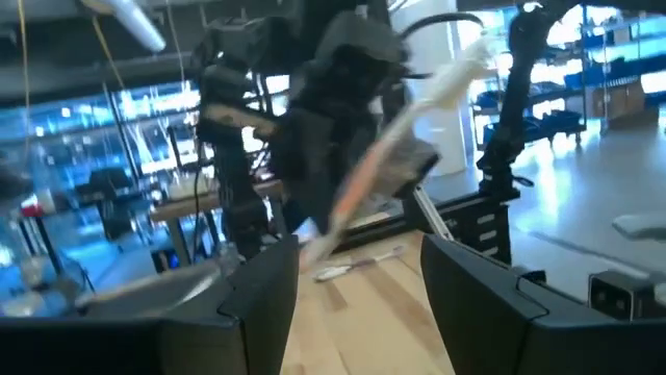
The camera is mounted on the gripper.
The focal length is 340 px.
The side-to-side move that centers the gripper on the plastic-wrapped toothbrush seen at <454, 76> is 4 cm to the right.
The gripper's remaining advance to be level with the plastic-wrapped toothbrush seen at <454, 76> is 5 cm.
In my own camera frame, to point at the plastic-wrapped toothbrush seen at <454, 76> I have to go up.
